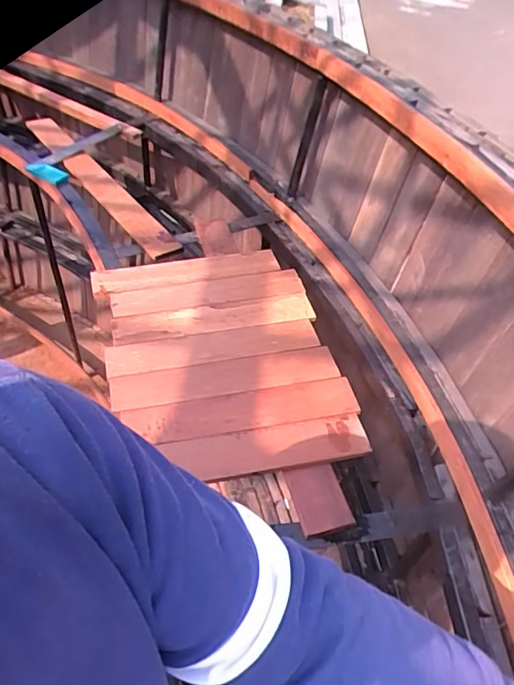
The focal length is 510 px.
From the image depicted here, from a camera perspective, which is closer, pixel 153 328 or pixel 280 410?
pixel 280 410

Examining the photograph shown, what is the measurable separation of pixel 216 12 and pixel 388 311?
2.785 ft

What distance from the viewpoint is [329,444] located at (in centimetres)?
69.4

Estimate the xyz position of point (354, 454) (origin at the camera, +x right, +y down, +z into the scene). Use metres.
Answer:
(0.131, 0.150, 0.690)

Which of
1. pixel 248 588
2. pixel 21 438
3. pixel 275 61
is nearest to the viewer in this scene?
pixel 21 438

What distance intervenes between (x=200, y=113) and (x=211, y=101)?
61 mm

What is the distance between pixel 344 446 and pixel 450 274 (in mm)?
308

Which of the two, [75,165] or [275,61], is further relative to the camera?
[75,165]

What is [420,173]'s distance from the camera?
2.607ft

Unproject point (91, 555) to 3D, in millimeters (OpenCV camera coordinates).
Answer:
(-75, 97, 234)

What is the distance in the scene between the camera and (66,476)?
23.4 centimetres

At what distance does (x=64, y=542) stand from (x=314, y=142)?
98.6 centimetres

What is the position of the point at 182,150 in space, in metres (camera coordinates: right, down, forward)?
(-0.198, -0.511, 1.370)

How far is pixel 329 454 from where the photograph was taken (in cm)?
68.2

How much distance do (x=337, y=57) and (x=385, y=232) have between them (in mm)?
320

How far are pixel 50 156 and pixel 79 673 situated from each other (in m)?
1.271

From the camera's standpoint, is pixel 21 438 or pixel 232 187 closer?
pixel 21 438

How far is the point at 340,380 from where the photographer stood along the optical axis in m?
0.778

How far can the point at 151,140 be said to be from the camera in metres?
1.480

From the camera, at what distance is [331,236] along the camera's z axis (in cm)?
103.6

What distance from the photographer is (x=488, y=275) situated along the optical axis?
2.299 ft

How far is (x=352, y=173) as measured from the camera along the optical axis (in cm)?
97.1

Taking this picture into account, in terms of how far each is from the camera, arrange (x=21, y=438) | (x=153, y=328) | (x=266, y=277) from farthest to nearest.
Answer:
(x=266, y=277) → (x=153, y=328) → (x=21, y=438)
